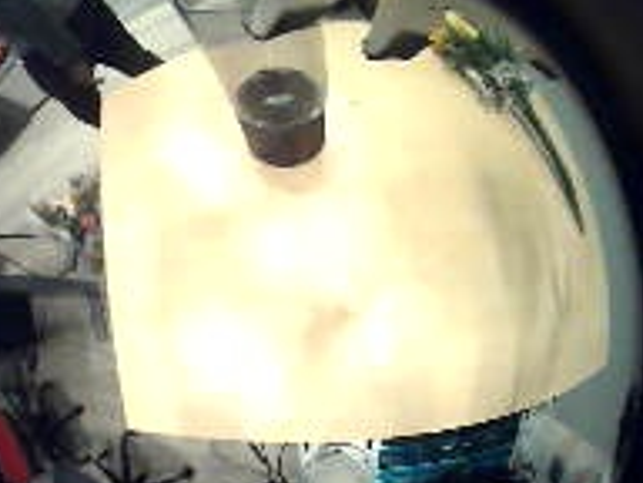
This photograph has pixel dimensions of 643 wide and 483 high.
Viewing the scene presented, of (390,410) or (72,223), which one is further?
(72,223)

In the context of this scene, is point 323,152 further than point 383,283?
Yes

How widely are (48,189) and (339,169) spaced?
194.2 cm

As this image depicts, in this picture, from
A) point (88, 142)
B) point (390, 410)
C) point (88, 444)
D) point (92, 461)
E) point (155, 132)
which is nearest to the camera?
point (390, 410)

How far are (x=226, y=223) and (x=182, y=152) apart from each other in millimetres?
160

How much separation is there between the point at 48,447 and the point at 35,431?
165 mm

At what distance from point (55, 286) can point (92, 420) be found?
905 mm

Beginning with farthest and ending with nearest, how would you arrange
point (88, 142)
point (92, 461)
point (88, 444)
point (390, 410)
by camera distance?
point (88, 142), point (88, 444), point (92, 461), point (390, 410)

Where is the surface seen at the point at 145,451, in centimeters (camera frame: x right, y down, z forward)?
(-82.9, 109.2, 76.8)

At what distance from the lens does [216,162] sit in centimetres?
39.6

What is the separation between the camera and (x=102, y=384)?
32.61 inches

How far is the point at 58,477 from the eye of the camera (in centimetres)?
28.7

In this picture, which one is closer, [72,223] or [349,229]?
[349,229]

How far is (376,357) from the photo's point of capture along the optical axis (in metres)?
0.343

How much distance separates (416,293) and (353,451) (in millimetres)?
256

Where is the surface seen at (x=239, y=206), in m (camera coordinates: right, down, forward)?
(-0.118, -0.057, 0.379)

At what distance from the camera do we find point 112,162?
1.282 ft

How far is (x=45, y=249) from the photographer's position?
0.944 meters

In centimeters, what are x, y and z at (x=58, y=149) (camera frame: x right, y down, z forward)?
(-168.9, -88.3, 117.5)

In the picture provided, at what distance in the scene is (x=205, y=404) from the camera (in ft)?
0.981

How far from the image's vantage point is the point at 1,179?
110.4 cm

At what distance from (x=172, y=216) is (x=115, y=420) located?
1359 millimetres

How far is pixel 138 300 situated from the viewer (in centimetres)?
32.8
